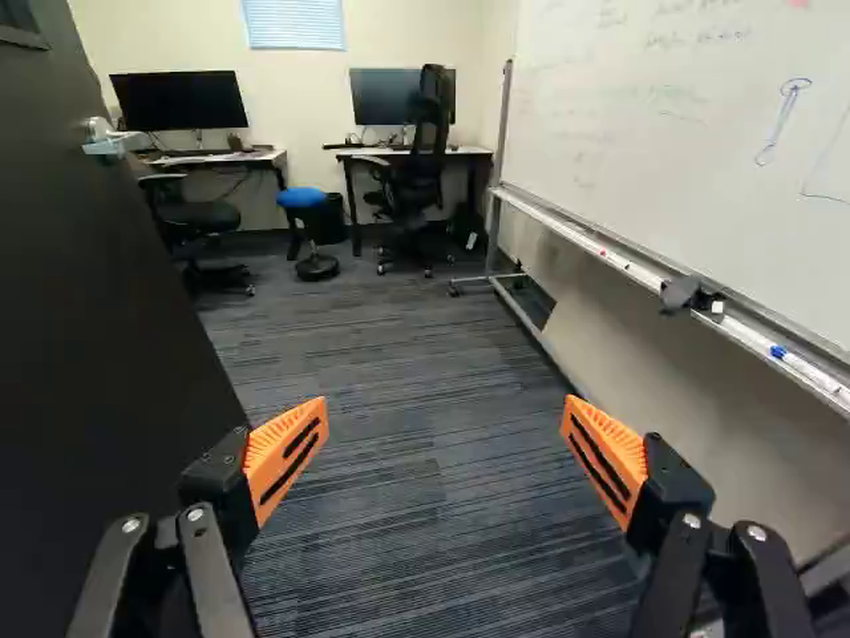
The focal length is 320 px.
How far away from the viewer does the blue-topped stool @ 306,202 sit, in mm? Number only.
2002
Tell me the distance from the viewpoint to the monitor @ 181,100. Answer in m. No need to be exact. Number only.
2.19
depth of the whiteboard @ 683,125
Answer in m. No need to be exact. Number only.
0.75
